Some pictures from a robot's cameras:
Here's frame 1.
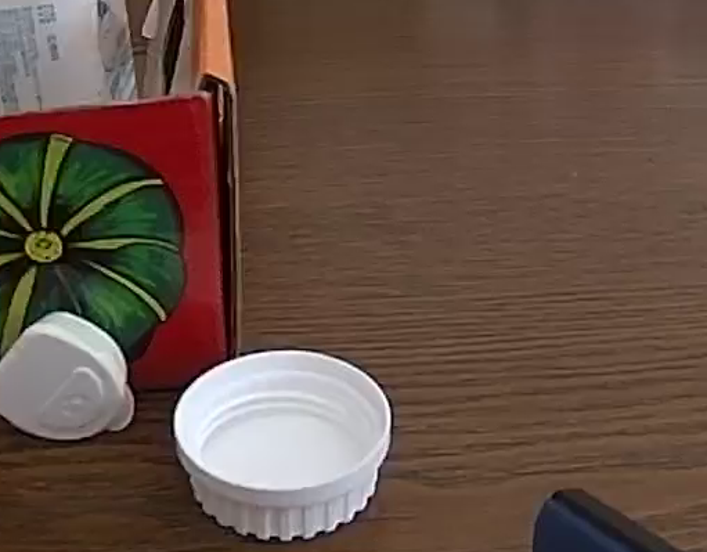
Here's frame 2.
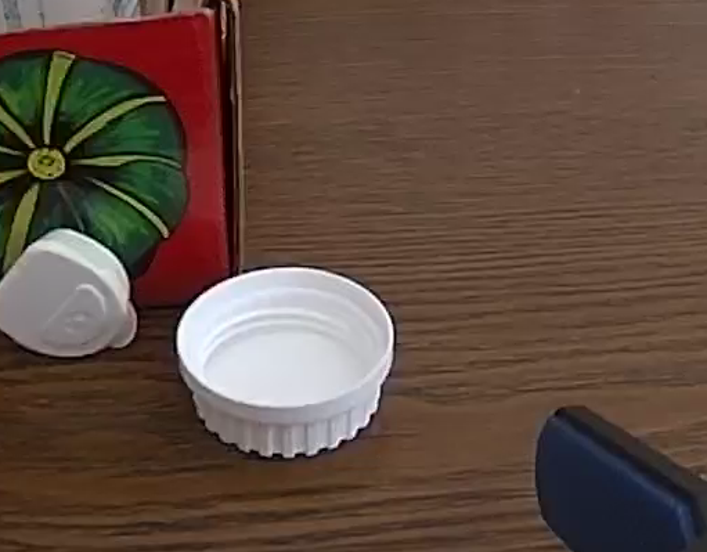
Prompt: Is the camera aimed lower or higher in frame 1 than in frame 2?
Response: higher

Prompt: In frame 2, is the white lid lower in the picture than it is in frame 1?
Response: no

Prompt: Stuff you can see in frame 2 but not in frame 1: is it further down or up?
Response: down

